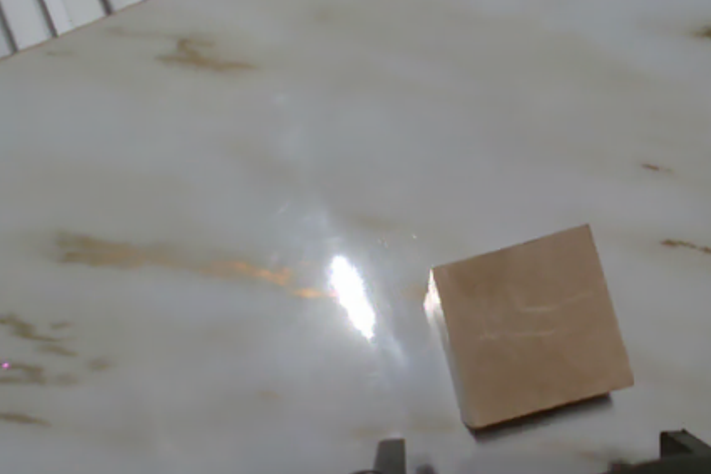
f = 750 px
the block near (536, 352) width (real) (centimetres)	6
